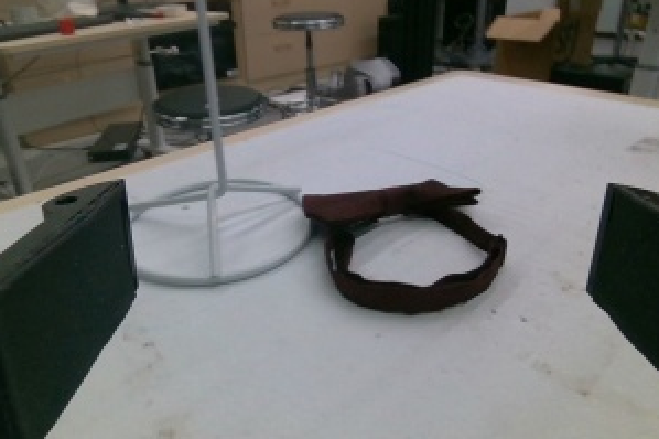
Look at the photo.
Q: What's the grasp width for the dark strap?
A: ~103 millimetres
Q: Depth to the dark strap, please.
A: ~306 millimetres
